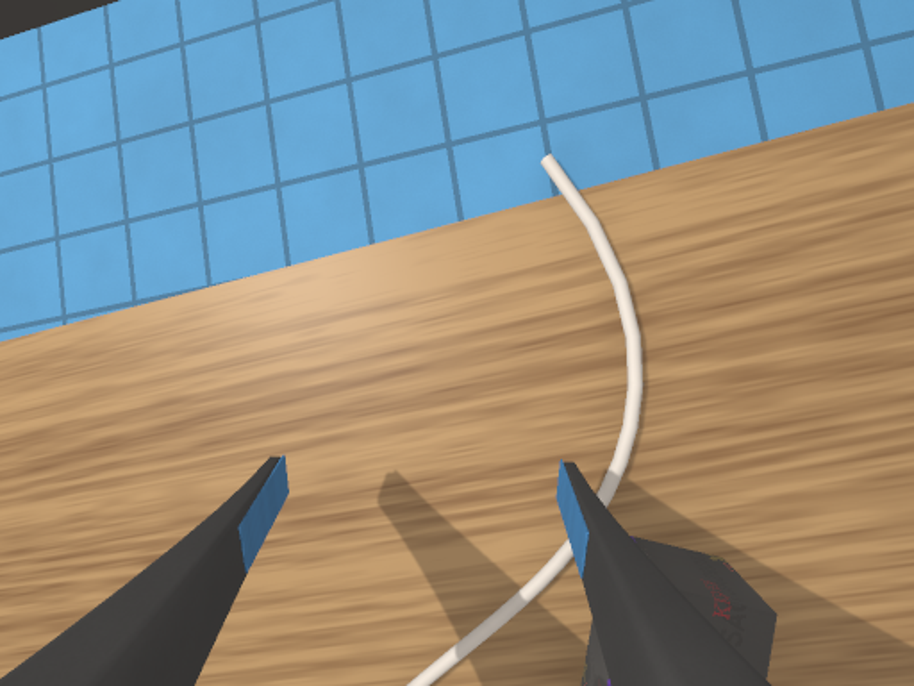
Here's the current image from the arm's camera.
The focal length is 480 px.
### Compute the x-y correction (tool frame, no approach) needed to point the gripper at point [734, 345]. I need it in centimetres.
12.2cm to the right, 3.9cm up

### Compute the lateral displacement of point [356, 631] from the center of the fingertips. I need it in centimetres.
3.2cm to the left

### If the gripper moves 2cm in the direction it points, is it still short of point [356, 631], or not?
nope

